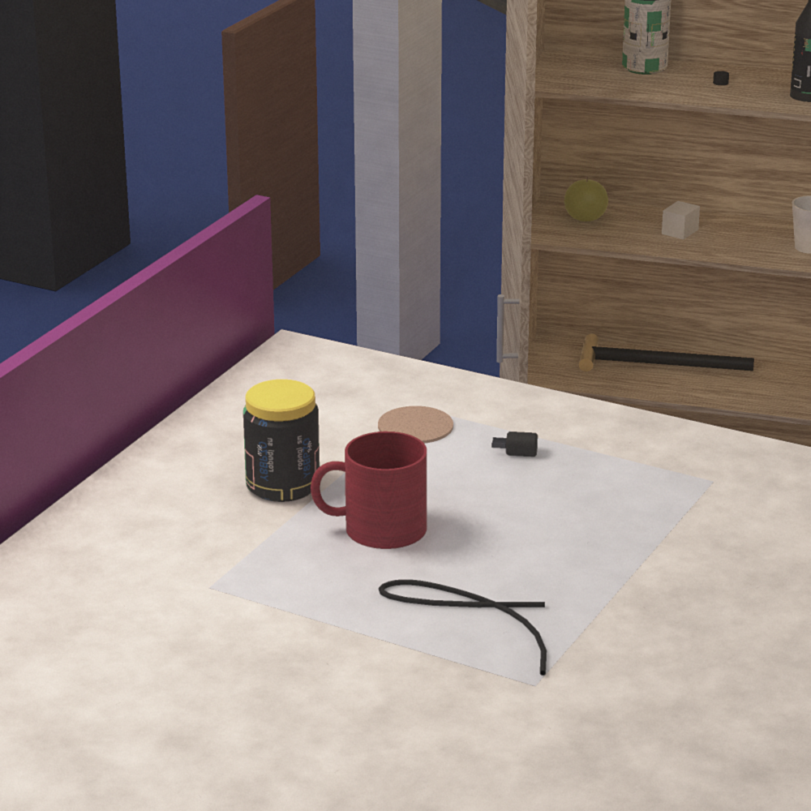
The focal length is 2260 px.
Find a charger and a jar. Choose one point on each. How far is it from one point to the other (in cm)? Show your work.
Charger: pixel (517, 444), depth ≈ 257.0 cm
Jar: pixel (281, 439), depth ≈ 245.0 cm
Offset across the image ≈ 26.3 cm
Depth offset = 257.0 - 245.0 = 12.0 cm
Straight-line distance = √(offset across the image² + depth offset²) = √(26.3² + 12.0²) = 28.9 cm
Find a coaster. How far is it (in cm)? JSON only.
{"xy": [418, 422], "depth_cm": 264.9}
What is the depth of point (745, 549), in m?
2.40
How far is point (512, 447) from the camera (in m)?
2.57
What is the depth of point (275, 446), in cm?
245.4
